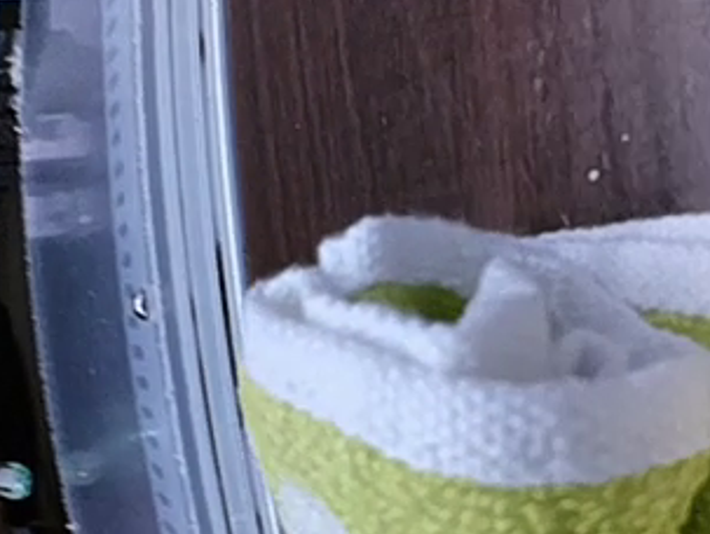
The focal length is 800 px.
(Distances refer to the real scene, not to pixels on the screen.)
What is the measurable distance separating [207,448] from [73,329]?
0.24 metres

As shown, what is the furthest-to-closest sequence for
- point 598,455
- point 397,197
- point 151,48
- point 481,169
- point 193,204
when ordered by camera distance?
point 151,48
point 193,204
point 397,197
point 481,169
point 598,455

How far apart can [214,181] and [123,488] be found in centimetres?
22.5

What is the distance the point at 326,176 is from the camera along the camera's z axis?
148 mm

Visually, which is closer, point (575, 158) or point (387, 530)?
point (387, 530)

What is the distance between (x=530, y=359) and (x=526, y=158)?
0.143 feet

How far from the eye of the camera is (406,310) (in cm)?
7.6

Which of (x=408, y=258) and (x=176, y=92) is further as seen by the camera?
(x=176, y=92)

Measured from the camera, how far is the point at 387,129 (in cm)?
12.7

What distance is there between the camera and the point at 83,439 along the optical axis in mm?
472

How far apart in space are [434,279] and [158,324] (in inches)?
7.54

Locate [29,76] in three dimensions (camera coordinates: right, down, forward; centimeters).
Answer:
(-25.7, -15.0, 57.9)

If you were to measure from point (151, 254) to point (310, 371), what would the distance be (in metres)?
0.19

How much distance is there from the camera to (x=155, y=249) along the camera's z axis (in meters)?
0.25

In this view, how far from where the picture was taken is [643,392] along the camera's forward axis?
0.06 m

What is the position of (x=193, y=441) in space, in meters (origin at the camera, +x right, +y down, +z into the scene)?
(-0.052, 0.054, 0.244)

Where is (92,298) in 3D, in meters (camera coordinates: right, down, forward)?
(-0.127, 0.013, 0.372)

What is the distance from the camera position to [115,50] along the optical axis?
0.29 metres

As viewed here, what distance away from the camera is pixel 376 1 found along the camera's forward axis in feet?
0.42

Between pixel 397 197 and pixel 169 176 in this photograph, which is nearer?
pixel 397 197

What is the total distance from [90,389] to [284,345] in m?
0.38

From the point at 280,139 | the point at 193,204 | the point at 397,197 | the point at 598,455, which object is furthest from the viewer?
the point at 193,204

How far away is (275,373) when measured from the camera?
0.07 meters
